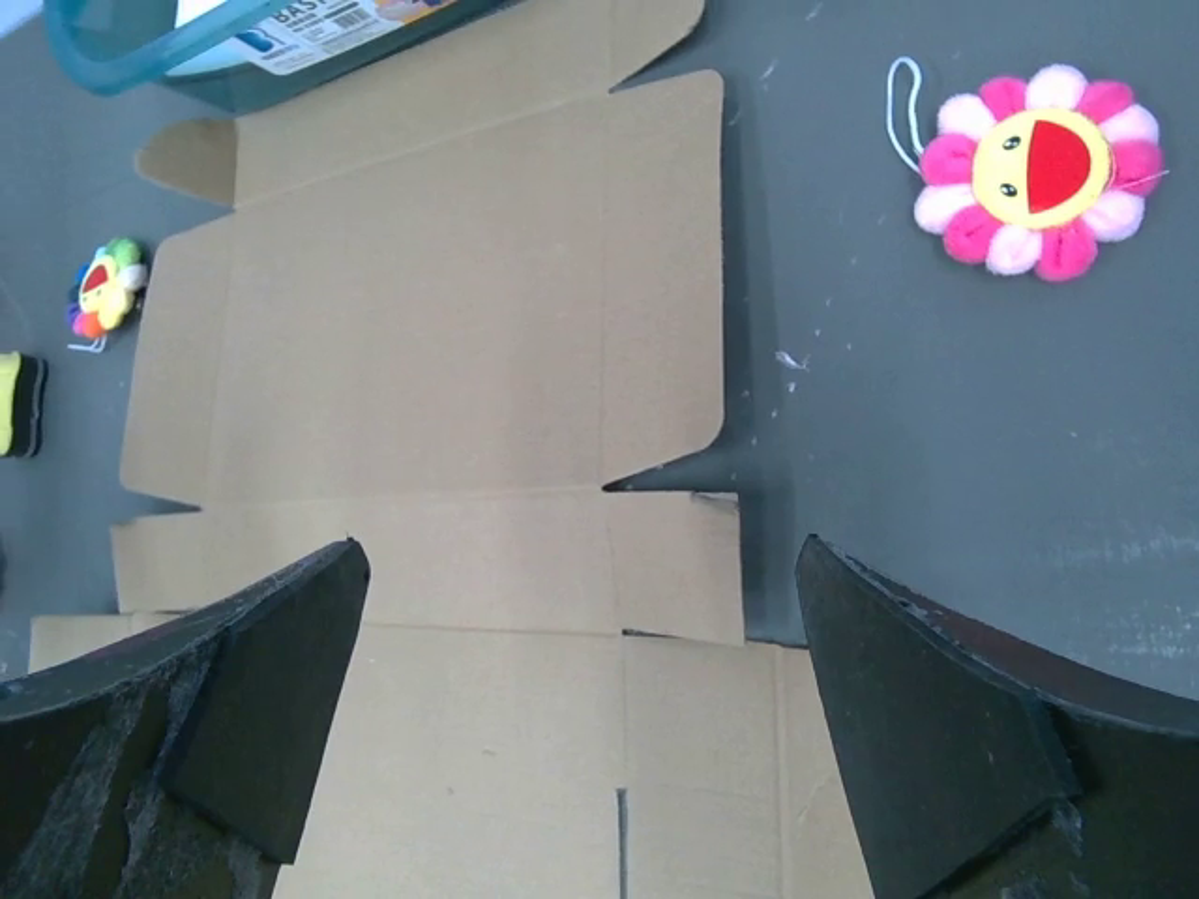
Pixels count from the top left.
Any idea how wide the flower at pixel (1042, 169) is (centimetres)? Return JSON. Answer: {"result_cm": 6.6}
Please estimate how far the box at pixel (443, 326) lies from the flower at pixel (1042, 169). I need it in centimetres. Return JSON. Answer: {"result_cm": 25.3}
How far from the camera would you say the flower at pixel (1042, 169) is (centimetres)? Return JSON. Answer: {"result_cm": 23.4}
